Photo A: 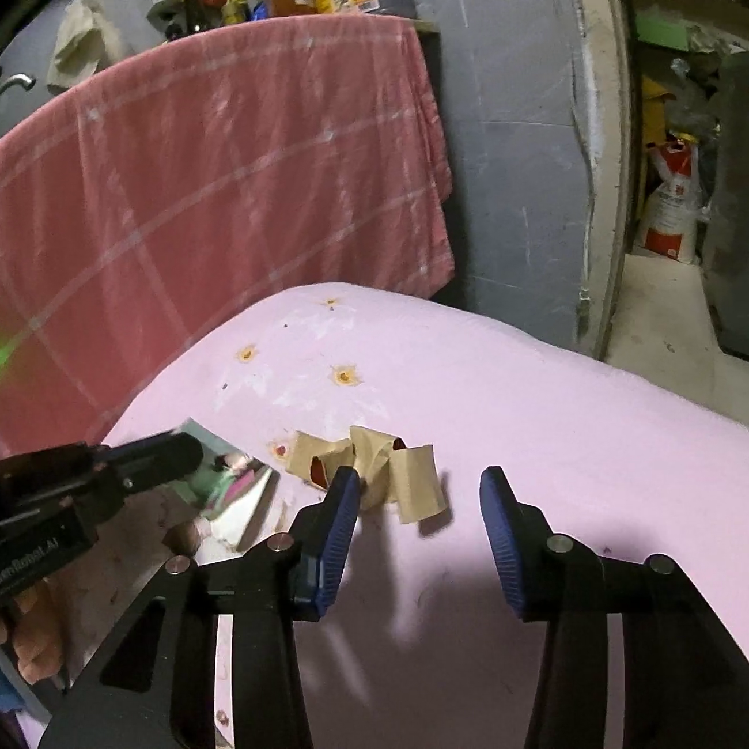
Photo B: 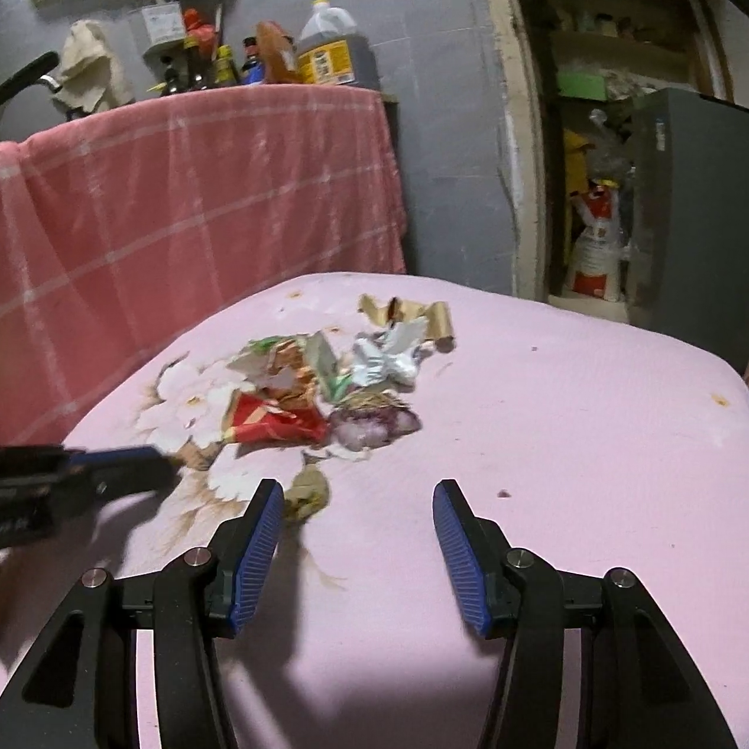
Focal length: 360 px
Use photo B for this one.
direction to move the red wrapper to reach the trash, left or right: right
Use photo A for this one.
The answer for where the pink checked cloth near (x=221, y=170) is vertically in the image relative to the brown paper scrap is up.
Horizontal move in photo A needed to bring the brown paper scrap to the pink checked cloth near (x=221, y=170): left.
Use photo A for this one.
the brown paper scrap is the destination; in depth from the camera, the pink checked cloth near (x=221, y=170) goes closer
